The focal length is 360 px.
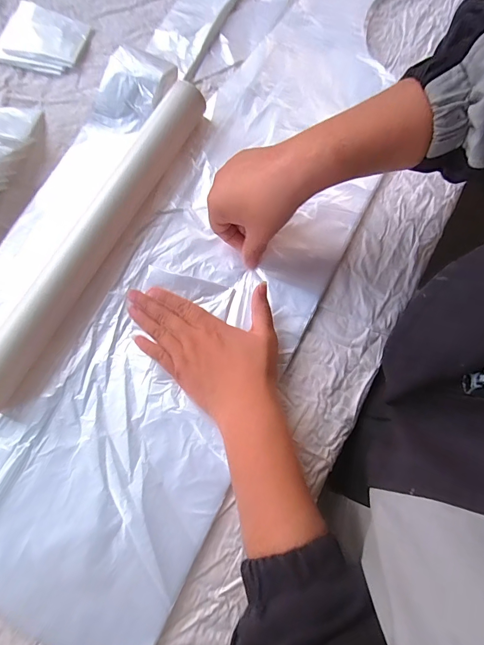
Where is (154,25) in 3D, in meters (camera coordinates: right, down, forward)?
(-0.104, -0.351, 0.423)

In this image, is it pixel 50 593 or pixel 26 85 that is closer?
pixel 50 593

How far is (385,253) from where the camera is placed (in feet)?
1.194

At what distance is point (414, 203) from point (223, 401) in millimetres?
284

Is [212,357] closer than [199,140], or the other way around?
[212,357]

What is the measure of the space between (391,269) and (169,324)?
0.226m

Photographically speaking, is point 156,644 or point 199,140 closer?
point 156,644

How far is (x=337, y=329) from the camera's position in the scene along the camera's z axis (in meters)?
0.349

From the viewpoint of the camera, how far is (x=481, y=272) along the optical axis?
16.0 centimetres

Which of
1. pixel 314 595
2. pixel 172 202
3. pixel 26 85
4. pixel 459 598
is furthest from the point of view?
pixel 26 85

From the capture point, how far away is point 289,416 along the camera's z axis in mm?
329

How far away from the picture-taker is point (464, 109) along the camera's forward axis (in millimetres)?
243

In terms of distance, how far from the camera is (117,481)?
0.311m

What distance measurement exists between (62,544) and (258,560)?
173mm

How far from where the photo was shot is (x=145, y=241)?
36.0 centimetres

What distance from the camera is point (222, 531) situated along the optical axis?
308mm

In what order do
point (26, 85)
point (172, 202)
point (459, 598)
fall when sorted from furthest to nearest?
point (26, 85) > point (172, 202) > point (459, 598)

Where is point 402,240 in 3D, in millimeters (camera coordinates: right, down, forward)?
(164, -84, 367)

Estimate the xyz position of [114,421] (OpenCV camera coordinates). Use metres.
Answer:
(-0.115, 0.089, 0.323)

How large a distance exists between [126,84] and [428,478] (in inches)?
17.24

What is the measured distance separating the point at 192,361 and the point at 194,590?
0.628 ft

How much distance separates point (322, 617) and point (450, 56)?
36.2cm

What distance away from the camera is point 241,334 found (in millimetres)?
317
